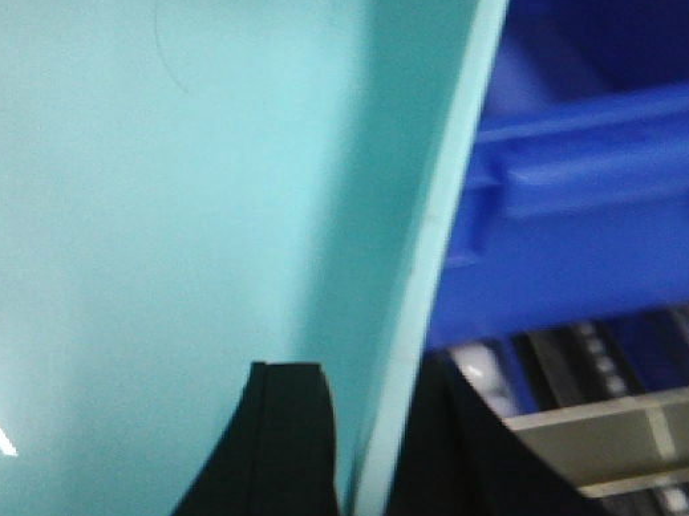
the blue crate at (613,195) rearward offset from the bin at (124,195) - 11 centimeters
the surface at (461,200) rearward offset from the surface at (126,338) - 12 centimeters
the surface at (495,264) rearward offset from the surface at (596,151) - 6 centimeters
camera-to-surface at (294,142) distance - 19 centimeters
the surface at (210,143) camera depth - 19 centimeters
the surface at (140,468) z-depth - 17 centimeters
